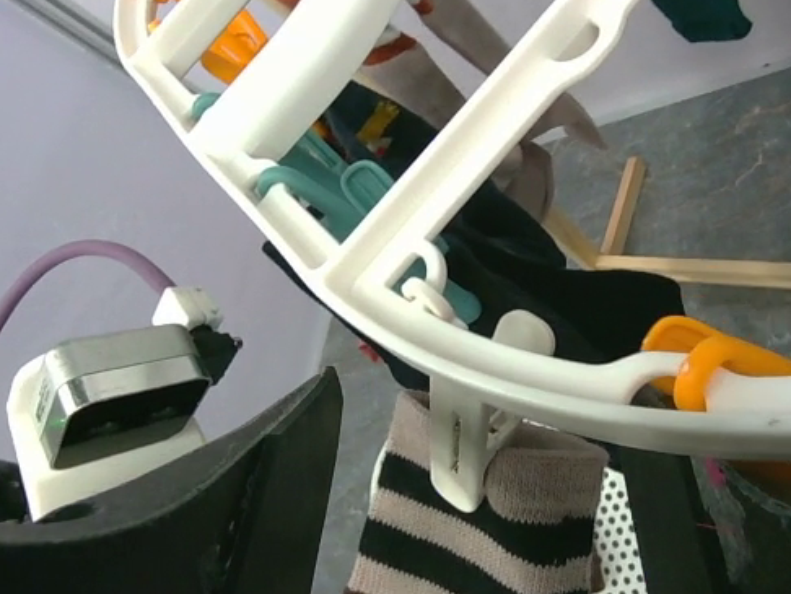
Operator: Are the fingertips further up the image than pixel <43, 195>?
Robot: no
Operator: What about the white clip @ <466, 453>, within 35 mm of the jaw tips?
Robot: yes
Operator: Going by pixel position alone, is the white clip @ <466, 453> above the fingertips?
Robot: no
